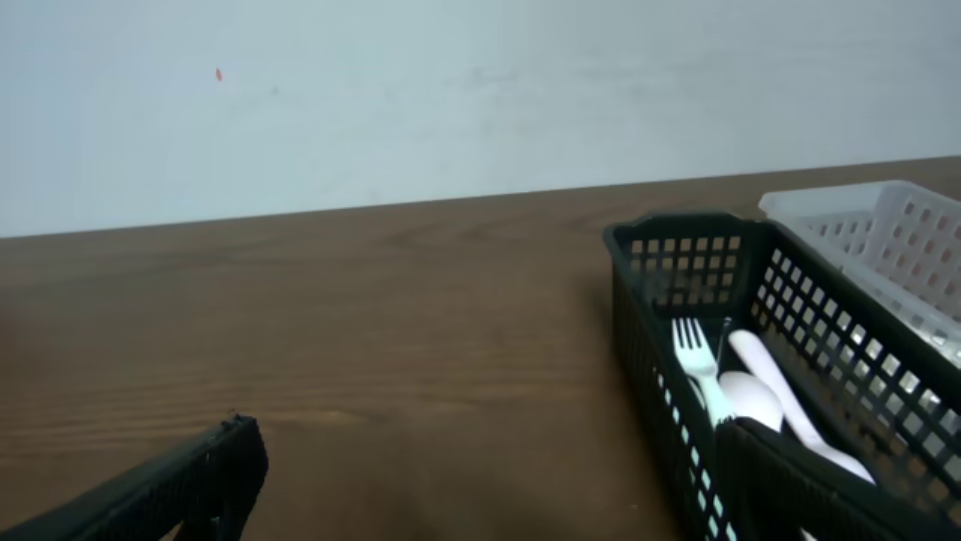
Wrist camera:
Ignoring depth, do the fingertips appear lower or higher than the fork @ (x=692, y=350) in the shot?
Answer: Lower.
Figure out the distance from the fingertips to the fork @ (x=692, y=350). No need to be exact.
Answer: 29 cm.
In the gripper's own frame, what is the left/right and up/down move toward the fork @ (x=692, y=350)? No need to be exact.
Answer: 15 cm right, then 13 cm down.
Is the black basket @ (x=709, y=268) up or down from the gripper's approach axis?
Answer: Down.
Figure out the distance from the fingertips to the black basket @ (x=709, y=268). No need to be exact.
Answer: 32 cm.
